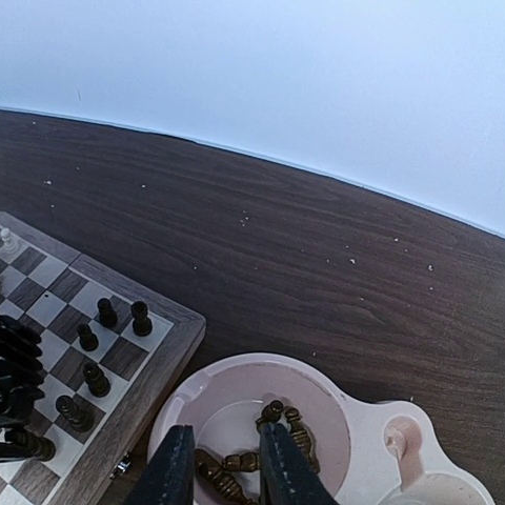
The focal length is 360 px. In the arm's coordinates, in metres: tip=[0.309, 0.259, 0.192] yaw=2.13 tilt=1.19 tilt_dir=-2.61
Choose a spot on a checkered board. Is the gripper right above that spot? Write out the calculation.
Checkered board: pixel (49, 295)
Going straight down, the gripper lands at: (214, 494)
Offset right in the image ≈ -0.154 m
Offset up in the image ≈ 0.158 m
Image right, in the arm's axes = (cos(yaw), sin(yaw)) = (cos(2.13), sin(2.13)) = (-0.531, 0.848)
Image up, in the arm's axes = (-sin(yaw), cos(yaw)) = (-0.848, -0.531)
Move = offset right × image right + offset up × image up = -0.154 × (-0.531, 0.848) + 0.158 × (-0.848, -0.531) = (-0.052, -0.214) m
New position = tip + move = (0.309, 0.259) + (-0.052, -0.214) = (0.257, 0.045) m
Length of the move = √((-0.052)² + (-0.214)²) = 0.220 m
Lined up (within 0.02 m)? 0.220 ≥ 0.02, so no
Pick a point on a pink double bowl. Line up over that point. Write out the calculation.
Pink double bowl: pixel (381, 457)
Going straight down, the gripper lands at: (214, 494)
Offset right in the image ≈ 0.114 m
Offset up in the image ≈ 0.013 m
Image right, in the arm's axes = (cos(yaw), sin(yaw)) = (cos(2.13), sin(2.13)) = (-0.531, 0.848)
Image up, in the arm's axes = (-sin(yaw), cos(yaw)) = (-0.848, -0.531)
Move = offset right × image right + offset up × image up = 0.114 × (-0.531, 0.848) + 0.013 × (-0.848, -0.531) = (-0.072, 0.090) m
New position = tip + move = (0.309, 0.259) + (-0.072, 0.090) = (0.237, 0.349) m
Length of the move = √((-0.072)² + 0.090²) = 0.115 m
Already lined up (within 0.02 m)? 0.115 ≥ 0.02, so no
